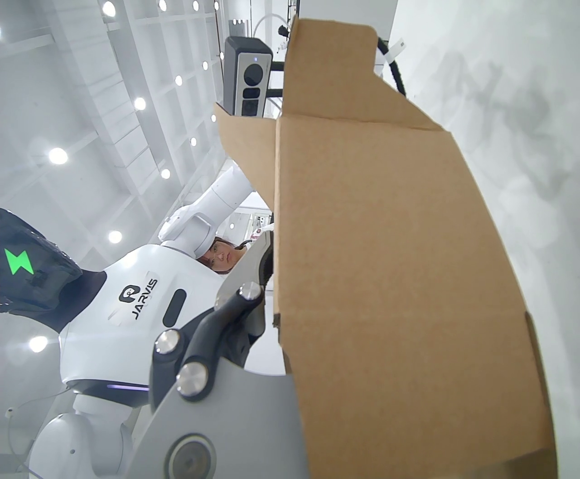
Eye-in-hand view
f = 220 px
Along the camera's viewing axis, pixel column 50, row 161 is 321.9 centimetres out.
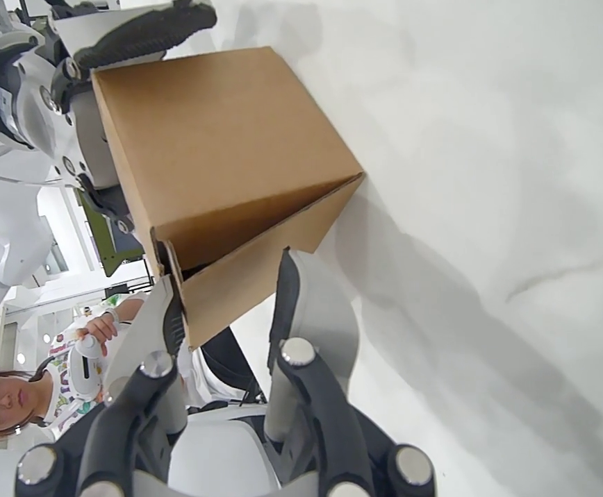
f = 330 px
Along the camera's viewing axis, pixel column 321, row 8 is 12.3 centimetres out.
